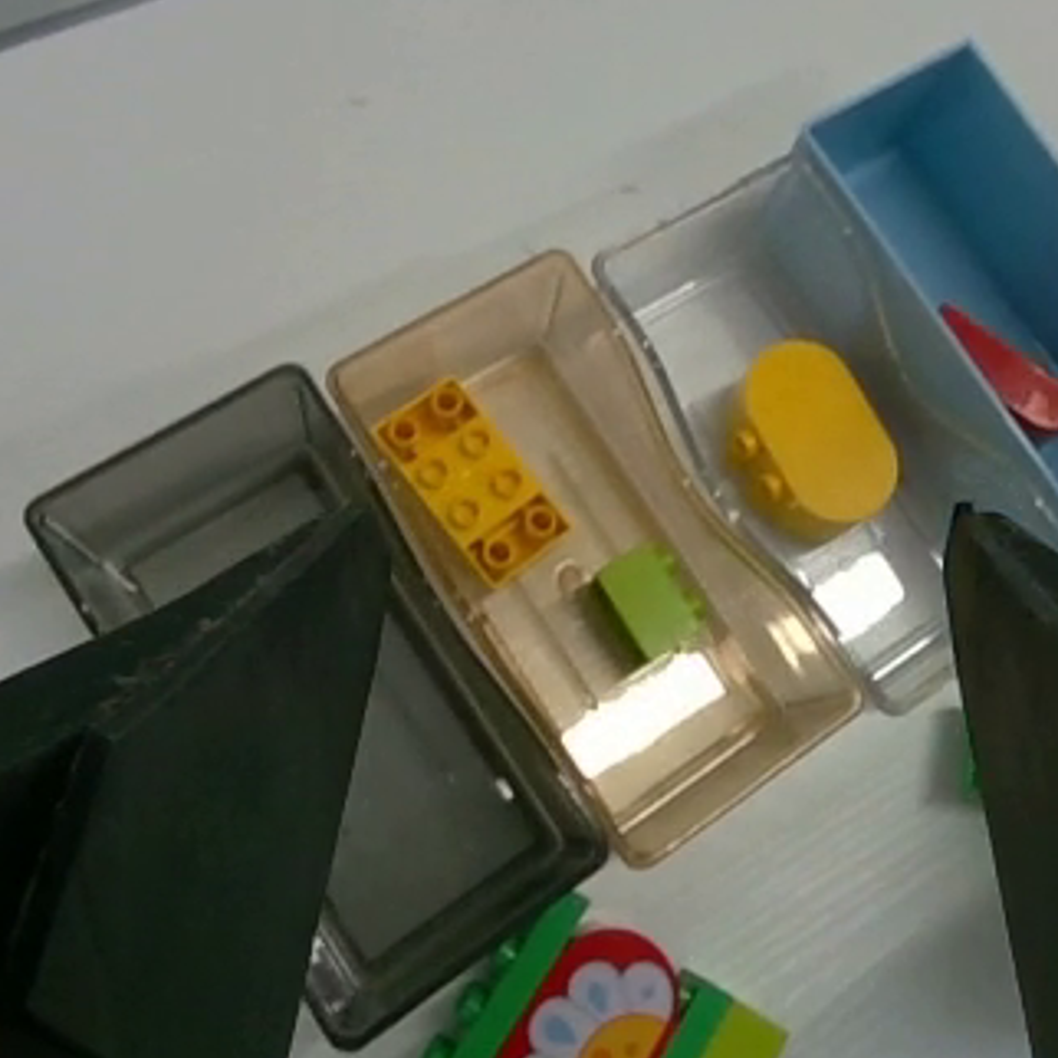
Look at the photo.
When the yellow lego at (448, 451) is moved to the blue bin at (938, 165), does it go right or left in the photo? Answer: Right
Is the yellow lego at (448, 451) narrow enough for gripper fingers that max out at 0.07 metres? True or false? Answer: True
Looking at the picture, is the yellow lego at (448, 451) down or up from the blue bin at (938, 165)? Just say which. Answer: Down
